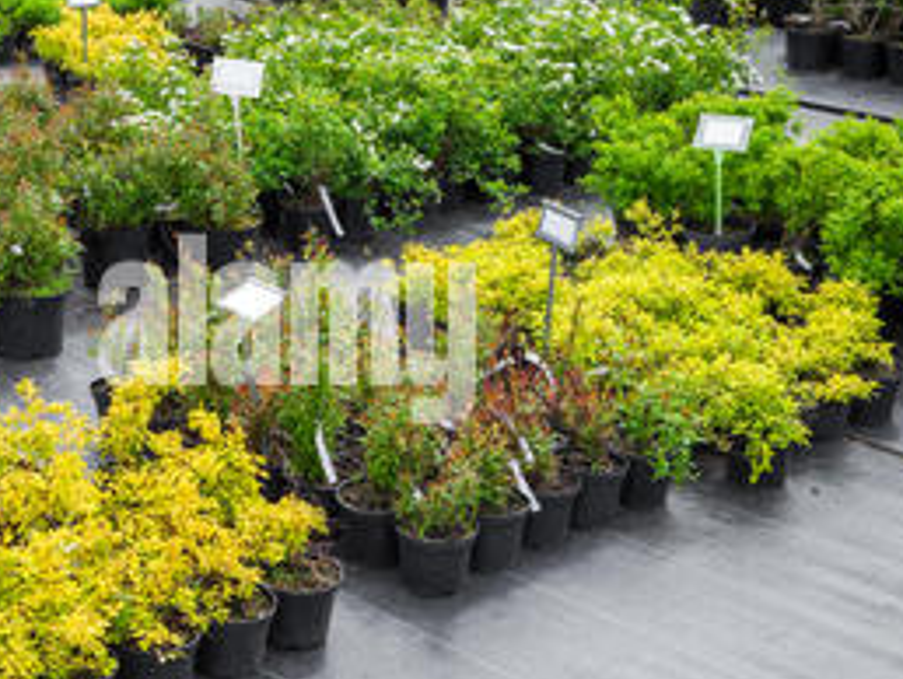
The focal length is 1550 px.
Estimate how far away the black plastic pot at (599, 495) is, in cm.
554.9
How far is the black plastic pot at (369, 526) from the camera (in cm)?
525.0
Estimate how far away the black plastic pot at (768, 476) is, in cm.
585.2
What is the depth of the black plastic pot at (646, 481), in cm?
567.2
